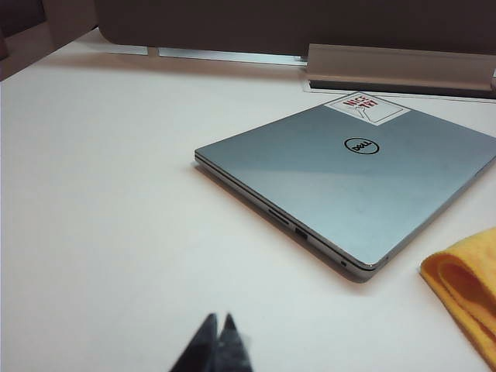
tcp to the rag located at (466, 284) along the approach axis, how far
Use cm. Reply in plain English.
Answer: Moving straight along its axis, the tool tip reaches the level of the rag located at (466, 284) after 13.1 centimetres.
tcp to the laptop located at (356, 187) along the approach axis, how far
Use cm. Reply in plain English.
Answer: Moving straight along its axis, the tool tip reaches the level of the laptop located at (356, 187) after 23.6 centimetres.
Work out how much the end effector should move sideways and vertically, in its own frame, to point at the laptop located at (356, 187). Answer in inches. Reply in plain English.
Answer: Aligning the claw with the laptop located at (356, 187) in the tool frame takes 4.2 inches right and 3.4 inches down.
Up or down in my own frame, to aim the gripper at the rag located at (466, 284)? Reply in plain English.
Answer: For pointing at the rag located at (466, 284), the required vertical shift in gripper coordinates is down.
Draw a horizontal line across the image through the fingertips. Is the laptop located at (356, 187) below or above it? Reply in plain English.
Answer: In the image, the laptop located at (356, 187) is above the fingertips.
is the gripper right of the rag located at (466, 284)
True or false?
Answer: false
